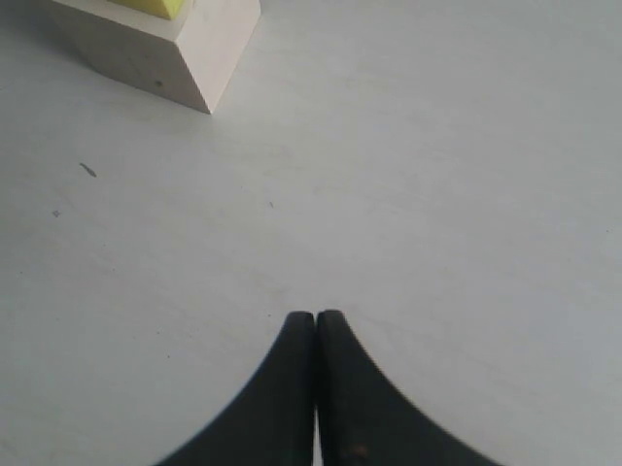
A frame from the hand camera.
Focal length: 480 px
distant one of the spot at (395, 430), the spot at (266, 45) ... the spot at (266, 45)
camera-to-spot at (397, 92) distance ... 0.310 m
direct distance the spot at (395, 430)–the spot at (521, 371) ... 0.232 m
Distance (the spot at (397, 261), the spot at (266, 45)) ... 0.167 m
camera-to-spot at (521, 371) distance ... 0.267 m
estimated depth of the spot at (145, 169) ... 0.302 m
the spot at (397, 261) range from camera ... 0.284 m
